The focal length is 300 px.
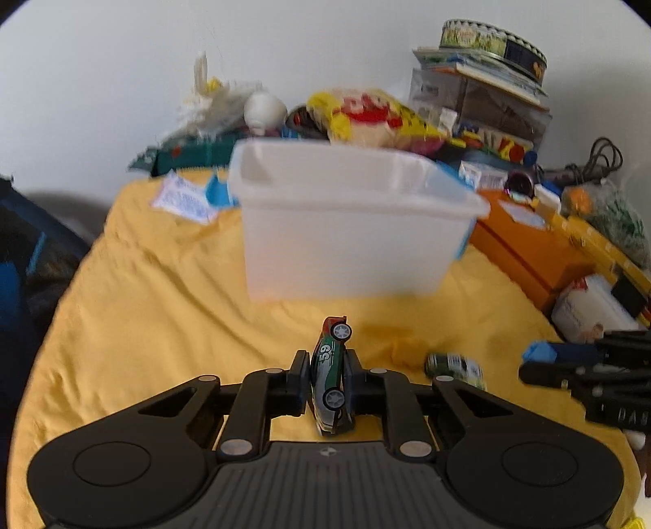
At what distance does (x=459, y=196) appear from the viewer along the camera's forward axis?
330 mm

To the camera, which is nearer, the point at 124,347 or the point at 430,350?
the point at 124,347

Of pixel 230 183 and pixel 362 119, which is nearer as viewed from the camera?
pixel 230 183

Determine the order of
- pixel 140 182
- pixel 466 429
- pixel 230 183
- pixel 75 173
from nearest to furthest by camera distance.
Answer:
1. pixel 466 429
2. pixel 230 183
3. pixel 140 182
4. pixel 75 173

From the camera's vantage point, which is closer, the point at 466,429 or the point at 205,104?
the point at 466,429

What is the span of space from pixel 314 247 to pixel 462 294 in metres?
0.227

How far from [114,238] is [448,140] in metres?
0.646

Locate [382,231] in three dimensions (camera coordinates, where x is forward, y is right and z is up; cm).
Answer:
(28.8, 5.6, 5.6)

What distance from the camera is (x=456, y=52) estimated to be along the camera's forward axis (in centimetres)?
44.3

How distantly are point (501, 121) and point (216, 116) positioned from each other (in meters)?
0.647

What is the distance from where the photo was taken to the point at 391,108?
0.517 meters

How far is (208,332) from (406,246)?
8.57 inches

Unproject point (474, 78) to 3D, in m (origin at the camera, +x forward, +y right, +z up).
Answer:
(0.436, 0.294, 0.413)

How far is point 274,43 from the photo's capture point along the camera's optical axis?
0.545m

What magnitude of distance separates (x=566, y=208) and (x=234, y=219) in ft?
1.963

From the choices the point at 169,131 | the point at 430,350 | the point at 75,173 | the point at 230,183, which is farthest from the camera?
the point at 75,173

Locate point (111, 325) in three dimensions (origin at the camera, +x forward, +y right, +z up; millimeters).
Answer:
(254, -219, -38)

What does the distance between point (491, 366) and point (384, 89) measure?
739 mm

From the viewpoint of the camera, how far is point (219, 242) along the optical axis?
0.399 m

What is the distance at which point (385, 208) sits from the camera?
0.875 feet

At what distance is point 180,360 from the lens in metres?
0.248

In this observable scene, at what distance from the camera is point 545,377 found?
6.19 inches

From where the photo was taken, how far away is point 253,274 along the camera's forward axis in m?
0.302
